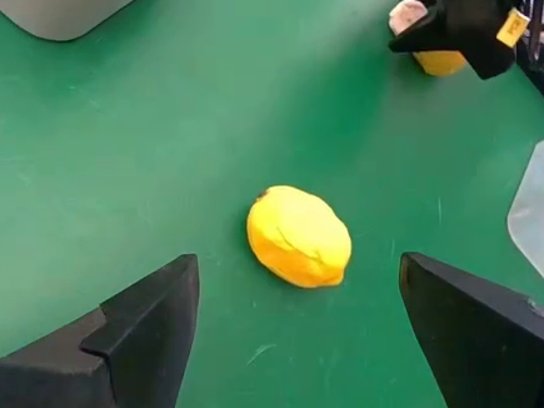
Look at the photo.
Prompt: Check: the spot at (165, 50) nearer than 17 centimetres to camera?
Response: No

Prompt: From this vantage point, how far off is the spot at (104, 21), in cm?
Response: 24.9 centimetres

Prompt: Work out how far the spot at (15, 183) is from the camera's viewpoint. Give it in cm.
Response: 19.7 centimetres

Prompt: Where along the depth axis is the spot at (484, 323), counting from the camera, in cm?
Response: 7.2 centimetres

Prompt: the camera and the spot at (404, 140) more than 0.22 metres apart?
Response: Yes

